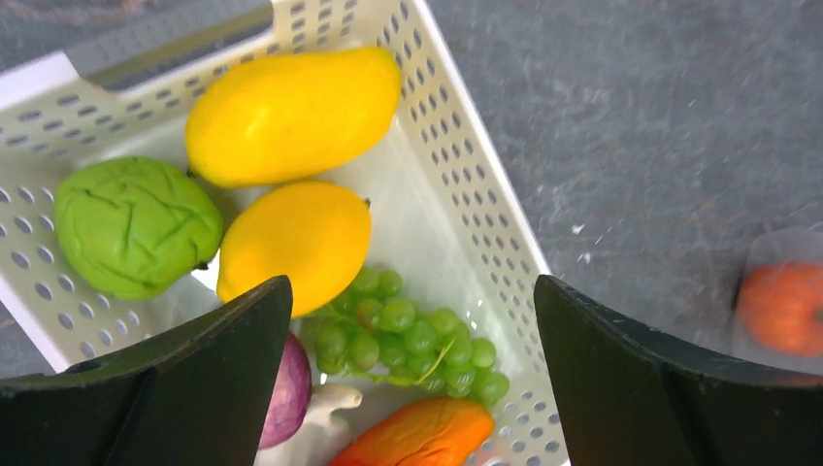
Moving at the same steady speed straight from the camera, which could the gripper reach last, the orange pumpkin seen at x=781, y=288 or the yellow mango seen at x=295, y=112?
the orange pumpkin
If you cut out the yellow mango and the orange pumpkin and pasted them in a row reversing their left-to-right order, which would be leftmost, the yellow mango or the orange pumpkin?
the orange pumpkin
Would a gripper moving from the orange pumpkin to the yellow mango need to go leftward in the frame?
yes
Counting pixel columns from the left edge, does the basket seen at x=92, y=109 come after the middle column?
no
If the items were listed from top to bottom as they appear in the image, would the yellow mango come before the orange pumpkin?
yes
